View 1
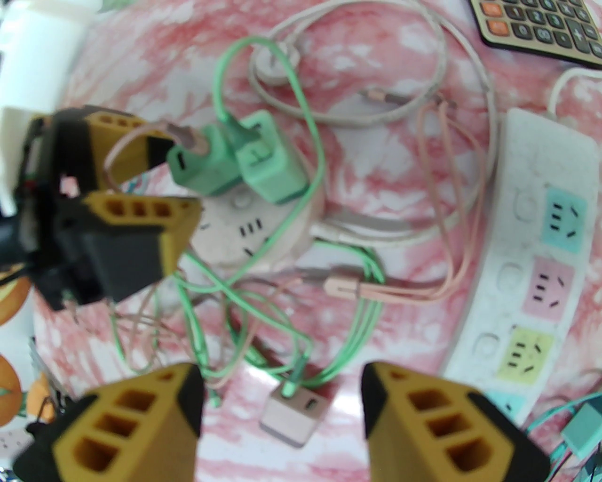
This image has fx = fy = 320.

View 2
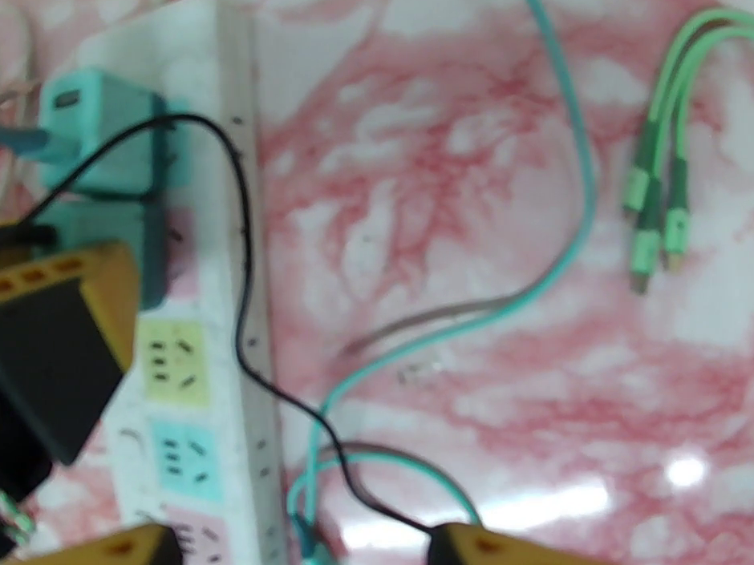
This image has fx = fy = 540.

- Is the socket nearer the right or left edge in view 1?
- right
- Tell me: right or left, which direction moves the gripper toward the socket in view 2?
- left
